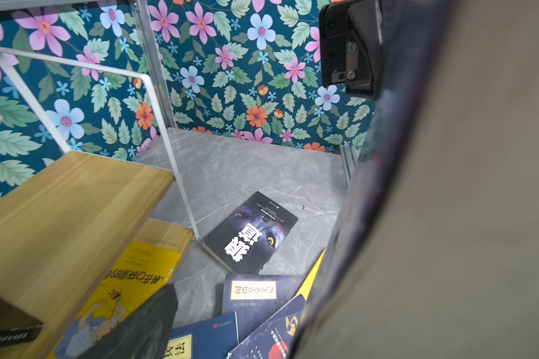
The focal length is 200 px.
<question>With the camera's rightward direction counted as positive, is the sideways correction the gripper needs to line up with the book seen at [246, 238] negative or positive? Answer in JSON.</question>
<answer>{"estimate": "negative"}</answer>
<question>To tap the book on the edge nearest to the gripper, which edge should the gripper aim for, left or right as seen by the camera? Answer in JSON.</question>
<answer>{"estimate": "right"}</answer>
